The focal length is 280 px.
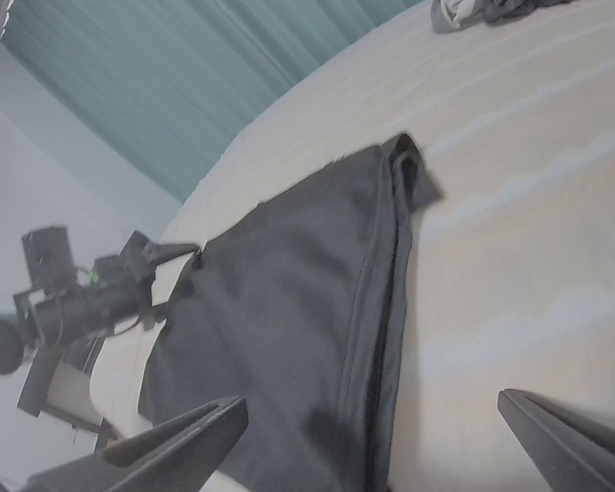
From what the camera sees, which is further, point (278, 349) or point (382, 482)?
point (278, 349)

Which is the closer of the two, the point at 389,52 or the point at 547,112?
the point at 547,112

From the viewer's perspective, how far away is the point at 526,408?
5.6 cm

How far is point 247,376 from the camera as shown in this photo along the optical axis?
165mm

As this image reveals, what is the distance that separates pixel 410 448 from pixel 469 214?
118 mm

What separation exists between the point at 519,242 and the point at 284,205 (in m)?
0.195

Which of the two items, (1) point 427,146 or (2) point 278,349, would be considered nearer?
(2) point 278,349

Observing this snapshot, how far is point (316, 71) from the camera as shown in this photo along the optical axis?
3.648 ft

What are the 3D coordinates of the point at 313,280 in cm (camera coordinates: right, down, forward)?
(0.3, 2.1, 16.8)

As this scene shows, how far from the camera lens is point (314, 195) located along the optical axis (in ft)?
0.752

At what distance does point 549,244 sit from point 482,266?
3.2 cm

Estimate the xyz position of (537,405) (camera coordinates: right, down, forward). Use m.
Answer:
(0.067, 0.048, 0.056)

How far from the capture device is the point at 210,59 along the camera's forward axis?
5.124 ft

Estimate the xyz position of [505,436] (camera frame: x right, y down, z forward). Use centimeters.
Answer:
(6.3, 6.4, 6.4)

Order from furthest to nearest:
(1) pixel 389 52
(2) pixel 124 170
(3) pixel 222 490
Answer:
1. (2) pixel 124 170
2. (1) pixel 389 52
3. (3) pixel 222 490

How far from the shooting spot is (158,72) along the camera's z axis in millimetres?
1669

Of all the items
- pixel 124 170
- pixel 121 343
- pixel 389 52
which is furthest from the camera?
pixel 124 170

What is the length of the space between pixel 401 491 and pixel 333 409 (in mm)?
45

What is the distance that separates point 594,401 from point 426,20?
757 mm

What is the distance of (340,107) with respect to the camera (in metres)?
0.435

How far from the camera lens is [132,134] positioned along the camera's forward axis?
2.103 m

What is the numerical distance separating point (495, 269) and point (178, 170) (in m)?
2.625

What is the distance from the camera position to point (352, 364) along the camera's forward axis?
117 mm
